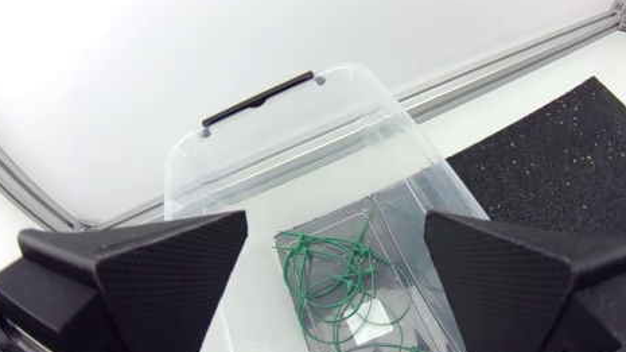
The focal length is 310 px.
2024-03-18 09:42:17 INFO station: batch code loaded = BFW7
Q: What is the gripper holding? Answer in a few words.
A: Nothing, it's open
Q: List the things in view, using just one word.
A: Ties
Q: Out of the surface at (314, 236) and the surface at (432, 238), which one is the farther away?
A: The surface at (314, 236)
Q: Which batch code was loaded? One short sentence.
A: The batch code loaded was BFW7.
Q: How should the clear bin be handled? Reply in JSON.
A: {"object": "clear plastic bin", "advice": "Grip it by the rim, keep it level and avoid squeezing the thin walls."}
